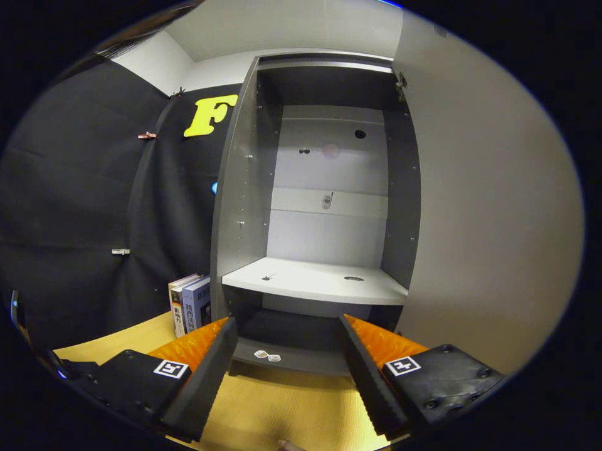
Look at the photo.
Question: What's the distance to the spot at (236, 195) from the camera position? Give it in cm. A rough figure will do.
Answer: 37

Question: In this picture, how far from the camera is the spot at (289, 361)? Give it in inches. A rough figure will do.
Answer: 13

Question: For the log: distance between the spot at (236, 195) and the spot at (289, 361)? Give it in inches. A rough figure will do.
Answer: 16

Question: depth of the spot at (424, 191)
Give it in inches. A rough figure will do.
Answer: 11

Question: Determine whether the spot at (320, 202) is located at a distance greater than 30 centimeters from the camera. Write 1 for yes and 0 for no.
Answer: 1

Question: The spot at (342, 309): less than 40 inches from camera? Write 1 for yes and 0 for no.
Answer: 1

